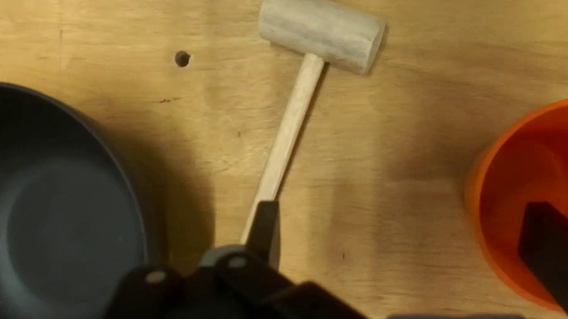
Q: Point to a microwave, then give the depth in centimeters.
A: I don't see a microwave.
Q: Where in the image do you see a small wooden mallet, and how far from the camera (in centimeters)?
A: [321, 27], 23.3 cm
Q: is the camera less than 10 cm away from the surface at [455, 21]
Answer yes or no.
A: no
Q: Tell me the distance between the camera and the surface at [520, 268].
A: about 18.8 cm
